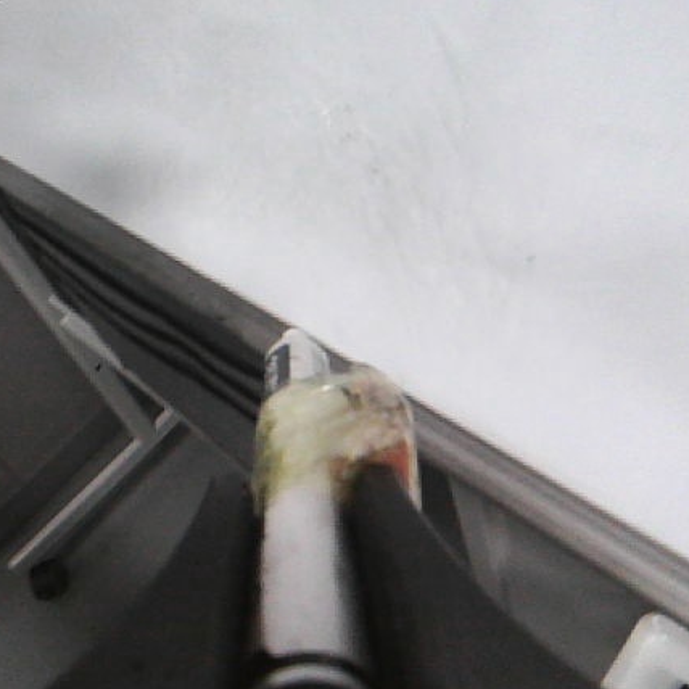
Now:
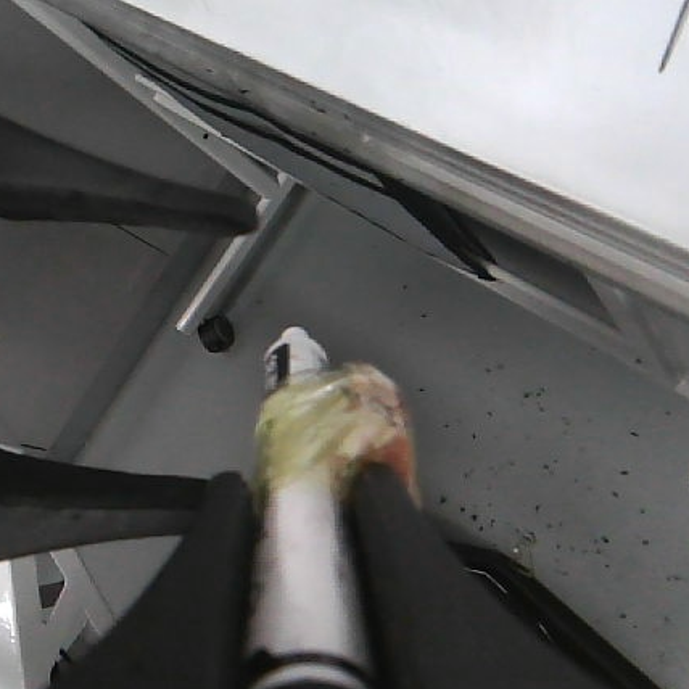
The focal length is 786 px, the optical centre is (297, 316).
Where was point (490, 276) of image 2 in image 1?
hidden
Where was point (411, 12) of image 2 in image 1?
[390, 280]
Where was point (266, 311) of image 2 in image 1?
[109, 560]
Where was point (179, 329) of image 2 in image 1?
[9, 568]
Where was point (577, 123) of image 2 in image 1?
[516, 384]
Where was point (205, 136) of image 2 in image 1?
[98, 367]
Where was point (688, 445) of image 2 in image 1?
out of view
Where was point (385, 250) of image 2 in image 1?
hidden
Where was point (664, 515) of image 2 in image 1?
out of view
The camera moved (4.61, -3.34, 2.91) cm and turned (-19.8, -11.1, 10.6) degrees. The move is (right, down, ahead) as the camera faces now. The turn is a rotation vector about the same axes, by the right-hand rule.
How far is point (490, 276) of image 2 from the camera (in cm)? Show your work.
Same point in image 1: hidden, so can't triangulate
Estimated depth ~ 66.5 cm
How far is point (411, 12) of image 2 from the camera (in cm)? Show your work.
Same point in image 1: (390, 280)
Lens distortion: small
Corrected for the turn = (390, 280) rotated by (19.8, 11.1, -10.6) degrees = (529, -51)
Parallax in x = 529 - 411 = 118 px
Pixels from centre = 529 - 297 = 232 px
Depth = (focal length * move right - pixels from centre * move ahead) / parallax = (786 * 4.61 - 232 * 2.91) / 118 = (3623.46 - 675.12) / 118 = 2948.34 / 118 = 25.0 cm
